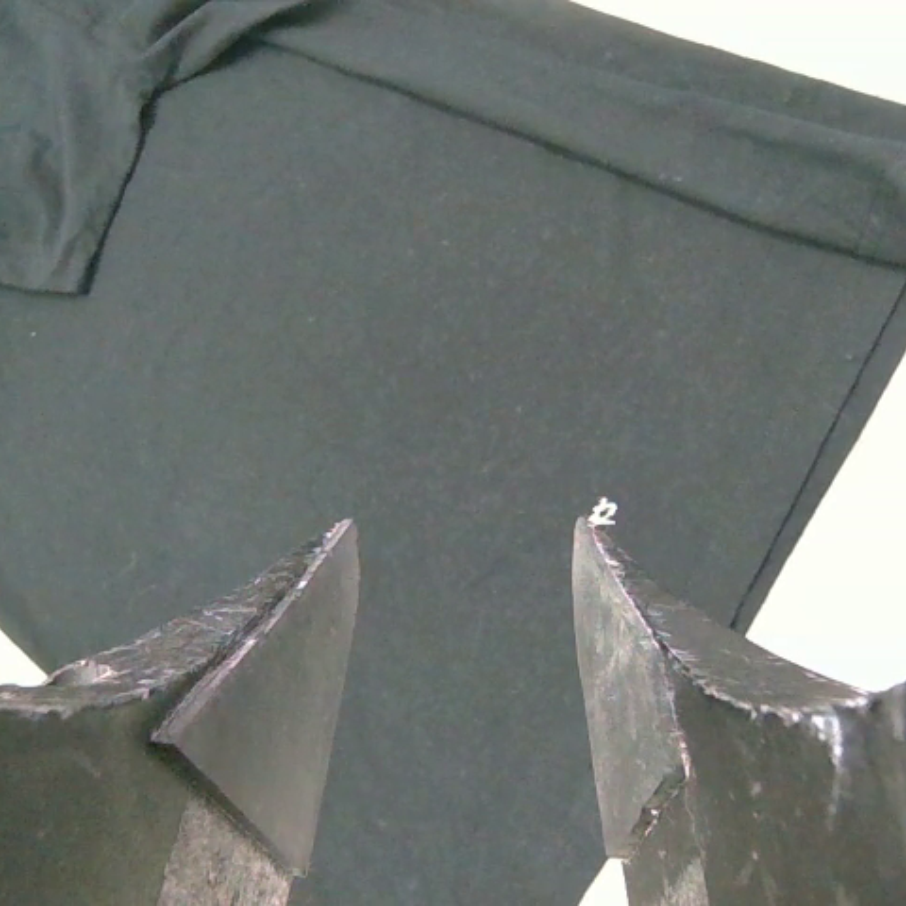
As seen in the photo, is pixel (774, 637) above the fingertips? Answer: No.
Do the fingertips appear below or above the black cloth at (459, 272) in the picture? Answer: Below.
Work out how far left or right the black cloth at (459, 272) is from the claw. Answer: Left: 10 mm.
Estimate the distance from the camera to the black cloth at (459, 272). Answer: 345 mm.
